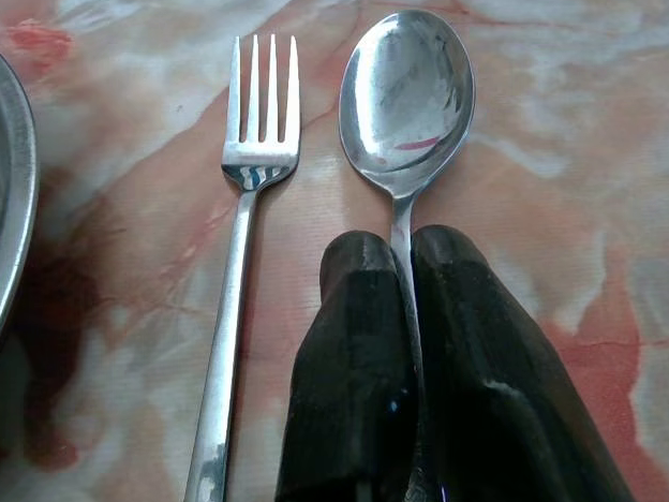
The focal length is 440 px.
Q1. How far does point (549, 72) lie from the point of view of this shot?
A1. 0.149 m

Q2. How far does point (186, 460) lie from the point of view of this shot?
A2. 0.088 m

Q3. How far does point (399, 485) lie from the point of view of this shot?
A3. 0.067 m

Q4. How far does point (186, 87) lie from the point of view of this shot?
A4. 0.145 m

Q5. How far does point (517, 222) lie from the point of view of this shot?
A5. 0.115 m

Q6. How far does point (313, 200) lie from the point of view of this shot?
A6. 0.119 m

